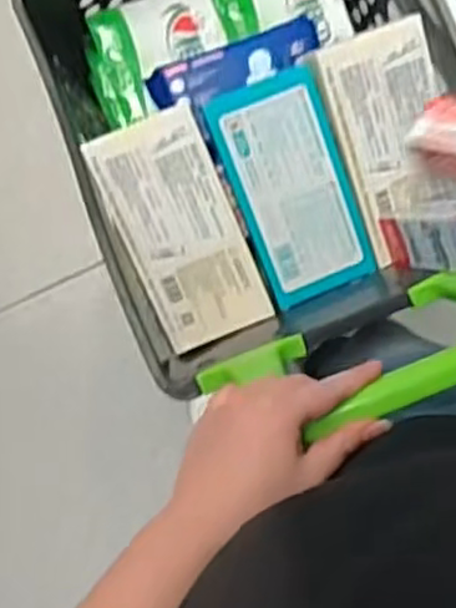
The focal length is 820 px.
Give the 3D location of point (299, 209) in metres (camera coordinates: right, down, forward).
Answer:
(0.074, -0.094, 0.841)

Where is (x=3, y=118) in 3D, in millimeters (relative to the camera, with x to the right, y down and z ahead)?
(-345, -283, 1332)

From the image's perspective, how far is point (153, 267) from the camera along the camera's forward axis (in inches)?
33.04

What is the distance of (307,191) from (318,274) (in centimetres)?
8.7

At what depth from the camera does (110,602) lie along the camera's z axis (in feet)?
1.431

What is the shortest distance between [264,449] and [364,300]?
0.408m

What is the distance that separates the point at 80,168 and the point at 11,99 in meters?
0.584

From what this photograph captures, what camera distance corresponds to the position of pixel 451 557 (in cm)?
34.4

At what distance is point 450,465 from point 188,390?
0.413 meters

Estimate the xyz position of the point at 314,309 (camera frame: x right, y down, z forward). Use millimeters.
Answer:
(93, 7, 869)

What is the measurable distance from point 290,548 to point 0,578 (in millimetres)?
1122

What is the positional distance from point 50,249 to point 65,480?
39.1 centimetres

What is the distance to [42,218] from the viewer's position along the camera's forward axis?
1.371m

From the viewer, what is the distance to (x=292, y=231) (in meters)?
0.845

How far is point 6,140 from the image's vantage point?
4.389 ft

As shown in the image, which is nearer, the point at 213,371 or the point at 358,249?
the point at 213,371

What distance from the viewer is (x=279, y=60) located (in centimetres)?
85.5

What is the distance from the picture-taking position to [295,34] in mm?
853

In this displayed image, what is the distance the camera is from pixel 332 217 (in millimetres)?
848
